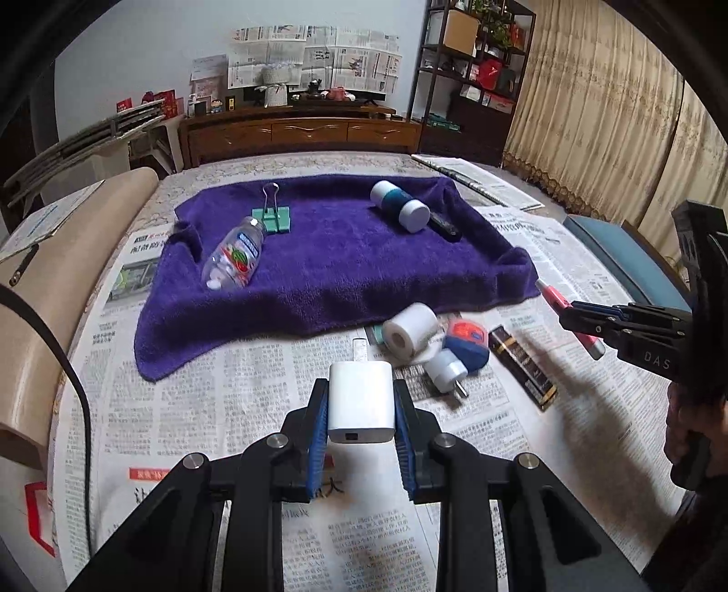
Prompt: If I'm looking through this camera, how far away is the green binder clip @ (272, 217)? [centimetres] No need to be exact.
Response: It's about 28 cm away.

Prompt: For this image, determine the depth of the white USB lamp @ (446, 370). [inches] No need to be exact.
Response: The white USB lamp @ (446, 370) sits about 7 in away.

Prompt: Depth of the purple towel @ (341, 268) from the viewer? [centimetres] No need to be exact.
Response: I'd say 25 cm.

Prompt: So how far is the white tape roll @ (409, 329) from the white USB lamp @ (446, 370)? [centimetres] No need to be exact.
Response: About 4 cm.

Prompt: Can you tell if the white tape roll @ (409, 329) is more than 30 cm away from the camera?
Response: No.

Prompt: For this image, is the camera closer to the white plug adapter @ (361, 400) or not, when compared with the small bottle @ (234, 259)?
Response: Yes.

